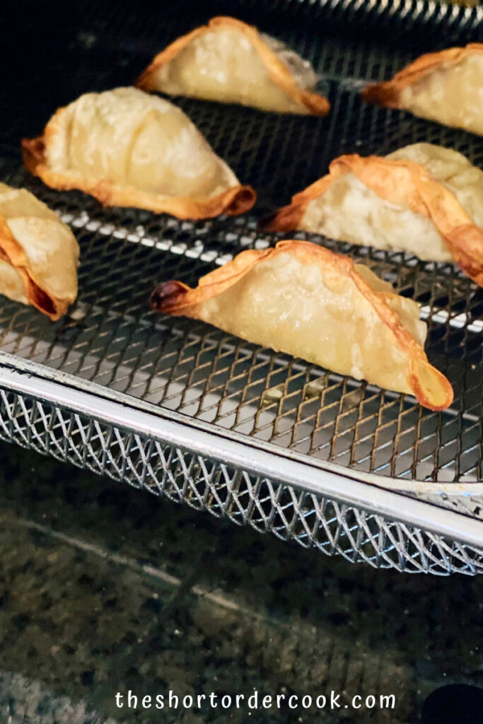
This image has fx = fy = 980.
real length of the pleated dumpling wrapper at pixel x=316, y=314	3.3 in.
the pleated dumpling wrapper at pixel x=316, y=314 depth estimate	10.7 in.
